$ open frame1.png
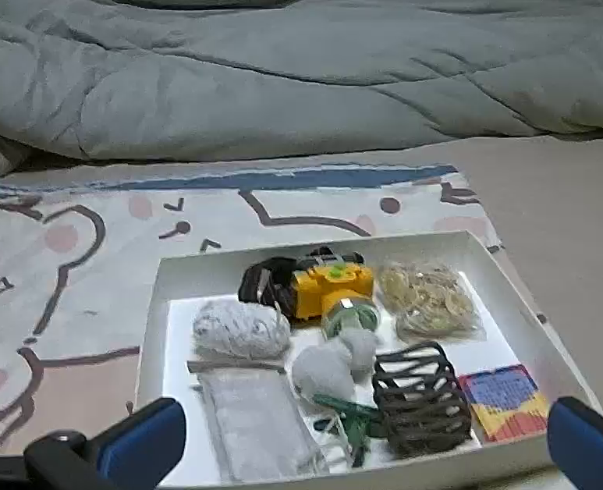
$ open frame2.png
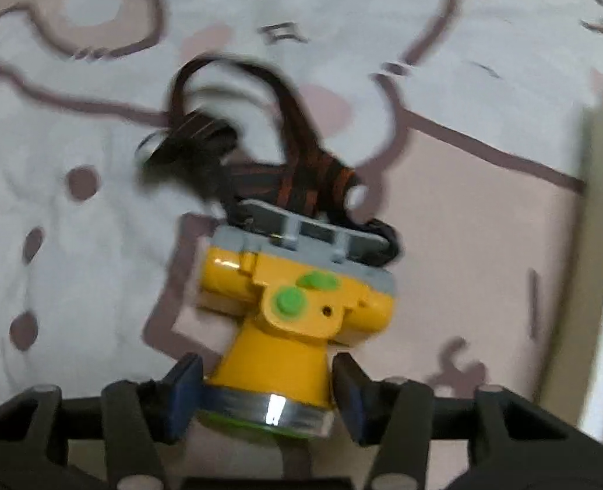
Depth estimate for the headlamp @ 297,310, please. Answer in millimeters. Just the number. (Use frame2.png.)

131

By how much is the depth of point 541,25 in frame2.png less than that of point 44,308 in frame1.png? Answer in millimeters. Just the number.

289

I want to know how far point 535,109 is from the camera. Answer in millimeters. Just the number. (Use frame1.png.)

885

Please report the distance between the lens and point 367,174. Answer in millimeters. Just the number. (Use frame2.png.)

220

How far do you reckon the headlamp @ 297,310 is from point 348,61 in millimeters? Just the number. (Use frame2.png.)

185

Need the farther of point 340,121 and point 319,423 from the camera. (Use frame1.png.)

point 340,121

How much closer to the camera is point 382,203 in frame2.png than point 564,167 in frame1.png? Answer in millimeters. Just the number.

604

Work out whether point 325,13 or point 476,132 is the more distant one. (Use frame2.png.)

point 325,13

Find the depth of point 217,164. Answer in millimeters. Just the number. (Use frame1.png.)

857

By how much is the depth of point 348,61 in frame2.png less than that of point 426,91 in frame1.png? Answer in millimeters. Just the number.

621

